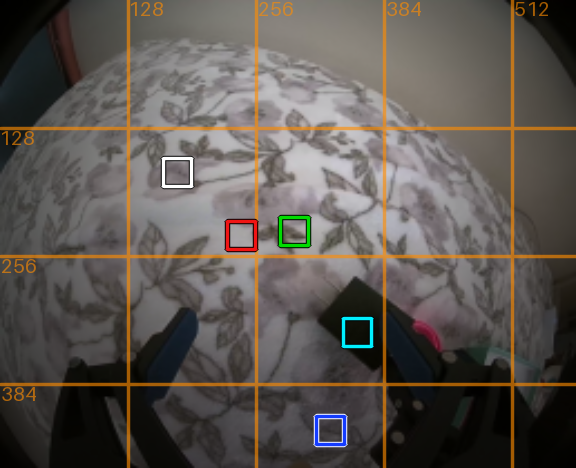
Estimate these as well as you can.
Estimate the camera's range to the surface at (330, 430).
Around 4.7 in.
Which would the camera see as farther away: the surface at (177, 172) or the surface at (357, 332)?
The surface at (177, 172).
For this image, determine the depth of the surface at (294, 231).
Around 6.5 in.
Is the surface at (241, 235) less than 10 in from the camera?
Yes.
